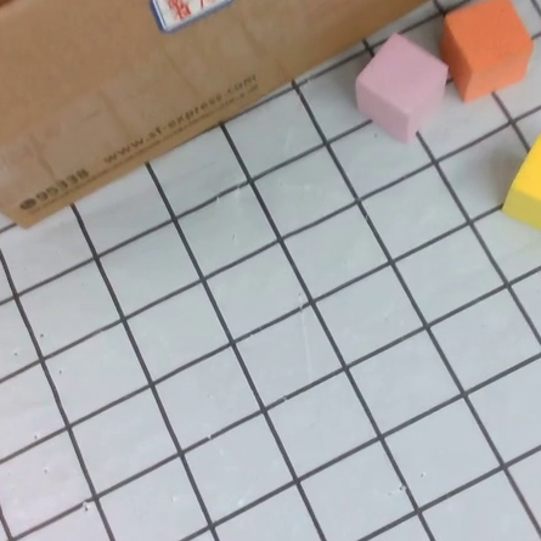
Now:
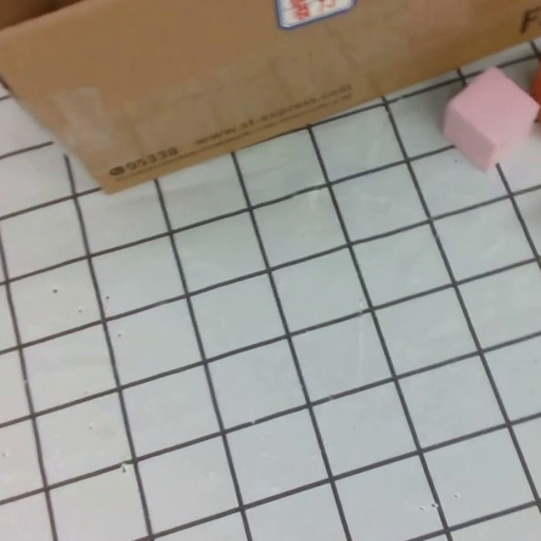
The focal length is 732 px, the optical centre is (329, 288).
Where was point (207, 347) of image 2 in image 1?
[151, 368]
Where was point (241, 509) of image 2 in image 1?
[210, 528]
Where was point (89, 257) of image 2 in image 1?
[16, 296]
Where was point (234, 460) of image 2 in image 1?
[195, 479]
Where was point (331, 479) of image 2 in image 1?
[296, 481]
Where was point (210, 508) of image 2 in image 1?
[179, 532]
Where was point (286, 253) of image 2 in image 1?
[218, 259]
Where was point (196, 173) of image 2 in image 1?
[112, 191]
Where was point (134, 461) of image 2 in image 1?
[95, 498]
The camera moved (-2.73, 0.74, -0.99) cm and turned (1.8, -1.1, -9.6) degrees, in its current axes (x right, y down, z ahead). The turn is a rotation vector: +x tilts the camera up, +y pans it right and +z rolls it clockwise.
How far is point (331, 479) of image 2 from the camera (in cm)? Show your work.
In image 1: (296, 481)
Lens distortion: small
Without the rotation = (296, 481) rotated by (-1.8, 1.1, 9.6) degrees = (276, 498)
Parallax in x = 276 - 331 = -55 px
Pixels from centre = 276 - 329 = -53 px
Depth = (focal length × move right - pixels from centre × move ahead) / parallax = (732 × (-2.73) - (-53) × (-0.99)) / (-55) = (-1998.36 - 52.47) / (-55) = -2050.83 / (-55) = 37.3 cm
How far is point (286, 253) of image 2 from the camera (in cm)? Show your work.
In image 1: (218, 259)
Lens distortion: small
Without the rotation = (218, 259) rotated by (-1.8, 1.1, 9.6) degrees = (237, 265)
Parallax in x = 237 - 286 = -49 px
Pixels from centre = 237 - 329 = -92 px
Depth = (focal length × move right - pixels from centre × move ahead) / parallax = (732 × (-2.73) - (-92) × (-0.99)) / (-49) = (-1998.36 - 91.08) / (-49) = -2089.44 / (-49) = 42.6 cm
